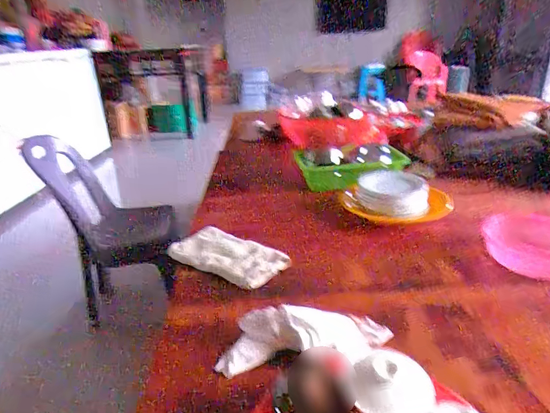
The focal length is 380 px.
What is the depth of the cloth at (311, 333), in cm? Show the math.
Edges: (219, 357), (393, 334)
Real size ≈ 24.4 cm
Size in the image = sqrt((393 - 219)^2 + (357 - 334)^2) = 176 px
Depth = focal length * real size / size in the image = 380 * 24.4 / 176 = 52.7 cm
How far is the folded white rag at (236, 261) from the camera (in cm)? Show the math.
Edges: (167, 251), (290, 264)
Real size ≈ 25.0 cm
Size in the image = sqrt((290 - 167)^2 + (264 - 251)^2) = 124 px
Depth = focal length * real size / size in the image = 380 * 25.0 / 124 = 76.6 cm
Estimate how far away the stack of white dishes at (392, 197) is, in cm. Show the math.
Edges: (354, 192), (428, 195)
Real size ≈ 17.6 cm
Size in the image = sqrt((428 - 354)^2 + (195 - 192)^2) = 74 px
Depth = focal length * real size / size in the image = 380 * 17.6 / 74 = 90.4 cm
